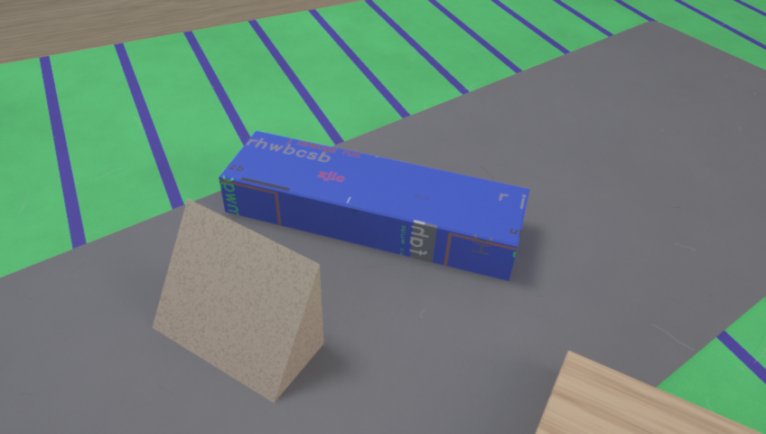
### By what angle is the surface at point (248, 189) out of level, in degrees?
89 degrees

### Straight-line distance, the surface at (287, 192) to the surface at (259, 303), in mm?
68 millimeters

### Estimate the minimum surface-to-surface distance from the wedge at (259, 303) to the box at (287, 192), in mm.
41 millimeters

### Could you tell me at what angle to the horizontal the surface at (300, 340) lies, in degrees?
90 degrees

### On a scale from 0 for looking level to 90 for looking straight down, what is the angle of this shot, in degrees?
43 degrees

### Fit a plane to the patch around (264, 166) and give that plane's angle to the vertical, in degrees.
90 degrees

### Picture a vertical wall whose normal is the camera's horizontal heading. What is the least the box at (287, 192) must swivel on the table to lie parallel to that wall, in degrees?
17 degrees

